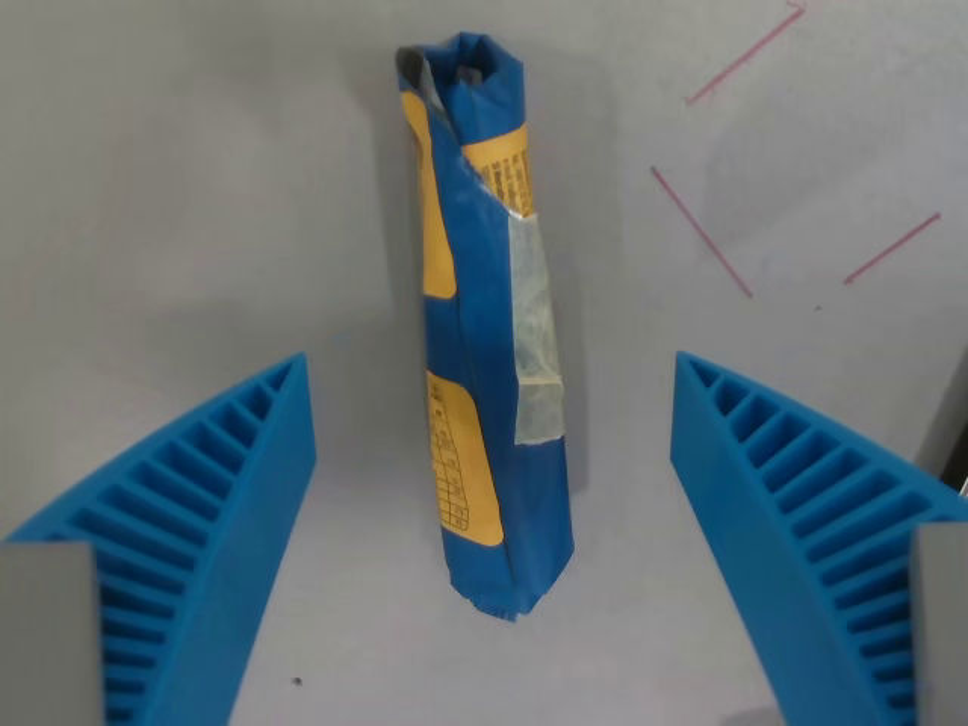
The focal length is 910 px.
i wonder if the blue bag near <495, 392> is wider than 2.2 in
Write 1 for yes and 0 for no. 0
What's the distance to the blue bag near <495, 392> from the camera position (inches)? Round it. 9 in
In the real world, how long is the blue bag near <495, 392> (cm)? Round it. 15 cm
